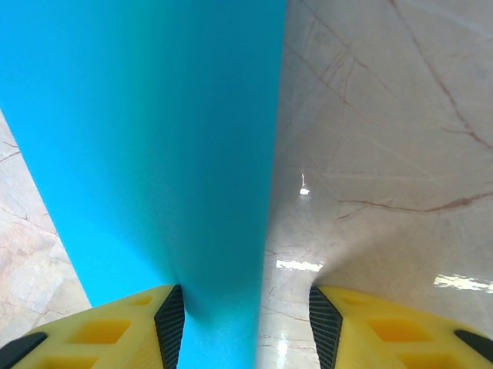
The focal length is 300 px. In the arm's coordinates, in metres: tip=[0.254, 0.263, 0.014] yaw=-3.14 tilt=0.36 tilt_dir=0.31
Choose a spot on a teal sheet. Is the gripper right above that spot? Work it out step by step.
Teal sheet: pixel (139, 104)
Where the gripper would land: (250, 291)
Offset right in the image ≈ -0.028 m
Offset up in the image ≈ 0.058 m
Image right, in the arm's axes = (cos(yaw), sin(yaw)) = (cos(-3.14), sin(-3.14)) = (-1.000, -0.002)
Image up, in the arm's axes = (-sin(yaw), cos(yaw)) = (0.002, -1.000)
Move = offset right × image right + offset up × image up = -0.028 × (-1.000, -0.002) + 0.058 × (0.002, -1.000) = (0.028, -0.058) m
New position = tip + move = (0.254, 0.263) + (0.028, -0.058) = (0.282, 0.205) m
Distance to move = √(0.028² + (-0.058)²) = 0.064 m
Lined up (within 0.02 m)? 0.064 ≥ 0.02, so no
